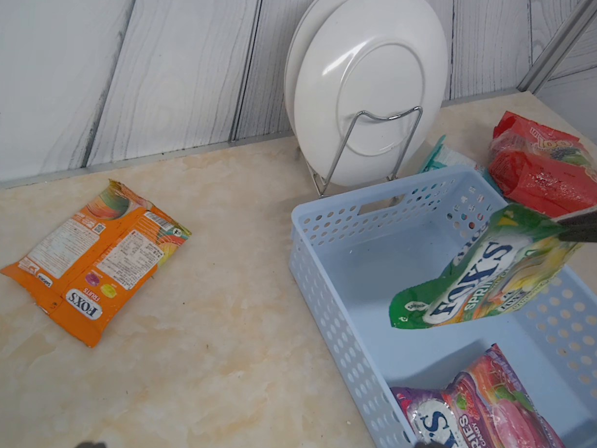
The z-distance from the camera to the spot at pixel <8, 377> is 25.3 cm.
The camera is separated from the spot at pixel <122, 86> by 39.9 cm.
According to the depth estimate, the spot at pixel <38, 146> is 38.6 cm from the camera.
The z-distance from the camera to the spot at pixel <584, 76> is 72.5 cm.
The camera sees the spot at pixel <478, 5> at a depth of 57.9 cm.
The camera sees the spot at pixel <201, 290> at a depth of 35.0 cm.
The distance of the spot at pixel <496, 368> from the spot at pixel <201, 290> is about 30.7 cm.
